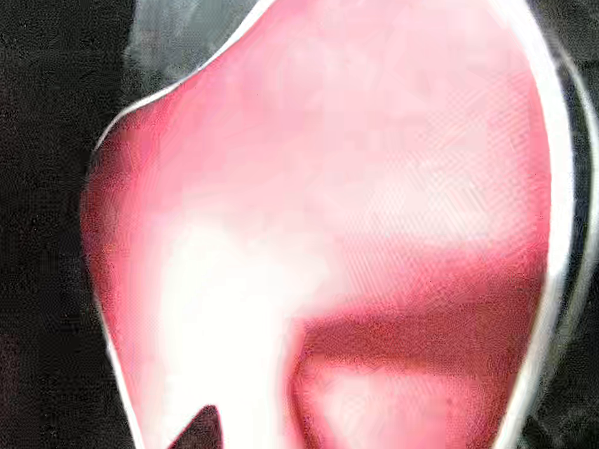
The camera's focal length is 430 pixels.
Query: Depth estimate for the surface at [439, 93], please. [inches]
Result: It's roughly 3.5 inches from the lens.
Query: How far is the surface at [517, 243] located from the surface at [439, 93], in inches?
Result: ~1.4 inches
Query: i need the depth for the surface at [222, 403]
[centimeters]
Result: The surface at [222, 403] sits about 12.5 centimeters away.
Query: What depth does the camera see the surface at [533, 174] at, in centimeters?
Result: It's roughly 7.8 centimeters from the lens.
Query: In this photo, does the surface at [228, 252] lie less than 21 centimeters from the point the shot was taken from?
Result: yes
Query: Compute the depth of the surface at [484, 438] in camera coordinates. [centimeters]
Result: The depth is 8.1 centimeters.
